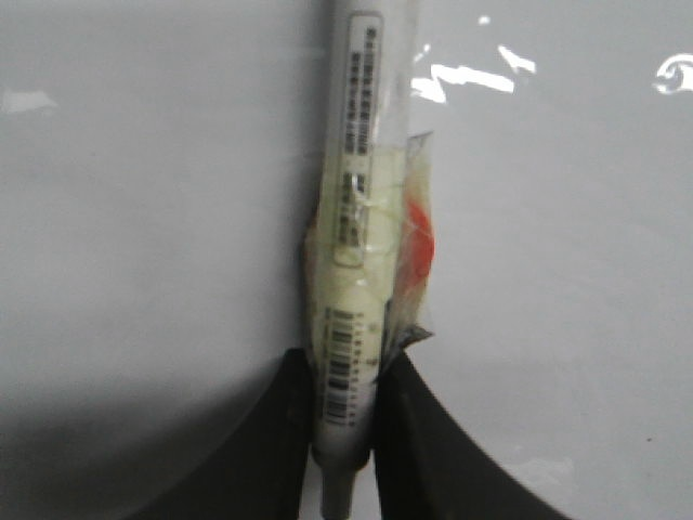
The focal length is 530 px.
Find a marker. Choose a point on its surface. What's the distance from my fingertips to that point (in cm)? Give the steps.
Where the fingertips would meet: pixel (345, 390), depth ≈ 11.6 cm
Marker: pixel (357, 238), depth ≈ 9.5 cm
Forward = object depth - fingertip depth = 9.5 - 11.6 = -2.1 cm
Right of the fingertips ≈ 0.2 cm
Down from the fingertips ≈ -3.3 cm
Straight-line distance = √(forward² + right² + down²) = √((-2.1)² + 0.2² + (-3.3)²) = 3.9 cm
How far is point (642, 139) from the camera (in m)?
0.12
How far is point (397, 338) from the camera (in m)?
0.11
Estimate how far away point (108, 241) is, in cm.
12.0
